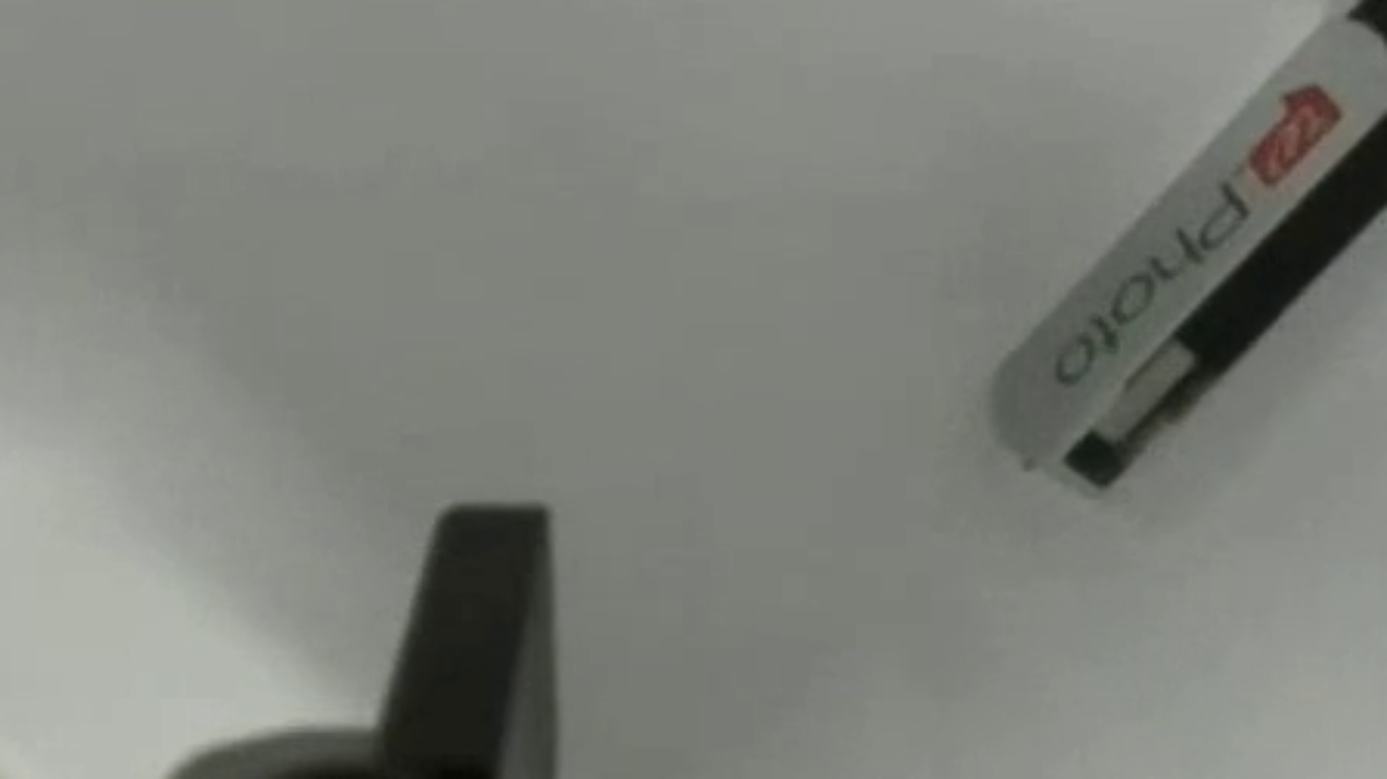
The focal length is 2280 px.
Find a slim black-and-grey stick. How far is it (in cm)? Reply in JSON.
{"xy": [1245, 240], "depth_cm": 21.2}
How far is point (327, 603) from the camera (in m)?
0.231
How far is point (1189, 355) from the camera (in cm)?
21.7
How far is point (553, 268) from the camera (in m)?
0.215
